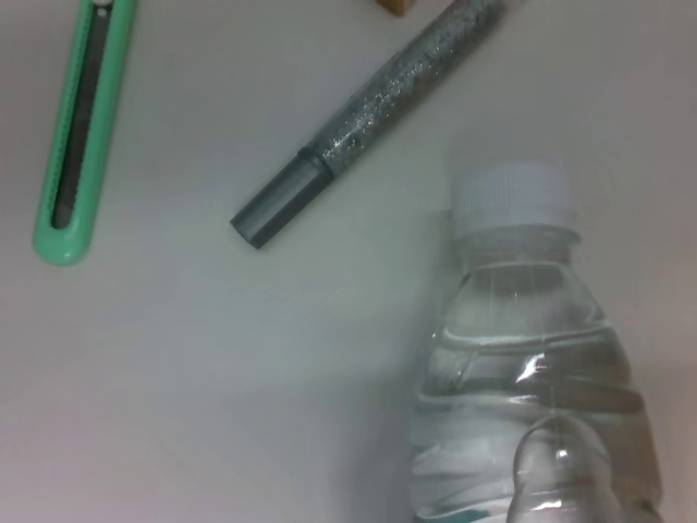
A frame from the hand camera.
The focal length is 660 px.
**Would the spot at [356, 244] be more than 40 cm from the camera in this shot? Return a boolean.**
False

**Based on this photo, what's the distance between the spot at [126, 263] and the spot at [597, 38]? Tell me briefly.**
Somewhere around 16.6 cm.

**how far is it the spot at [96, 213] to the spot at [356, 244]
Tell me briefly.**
Roughly 8.0 cm in a straight line.

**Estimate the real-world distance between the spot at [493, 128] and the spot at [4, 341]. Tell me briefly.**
Straight line: 16.3 cm.

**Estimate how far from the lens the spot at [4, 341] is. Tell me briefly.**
19.6 cm or so.

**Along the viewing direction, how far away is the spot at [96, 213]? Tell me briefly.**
About 20.4 cm.

